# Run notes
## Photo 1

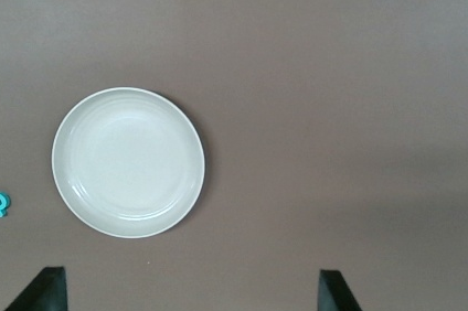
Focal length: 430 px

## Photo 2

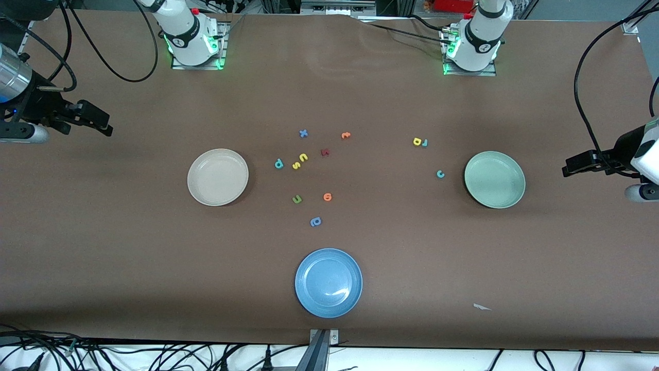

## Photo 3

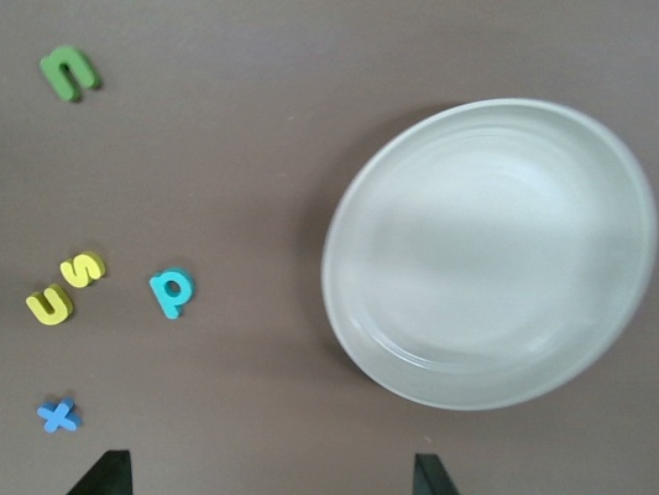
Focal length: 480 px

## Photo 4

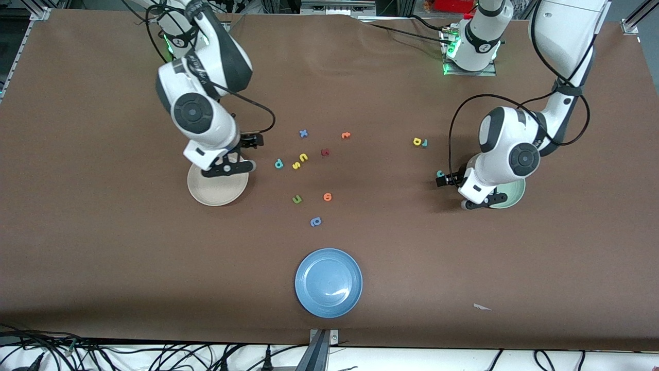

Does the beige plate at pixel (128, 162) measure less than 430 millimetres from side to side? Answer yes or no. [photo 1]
Yes
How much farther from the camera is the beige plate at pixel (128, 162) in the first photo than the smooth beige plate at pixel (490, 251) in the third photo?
260 millimetres
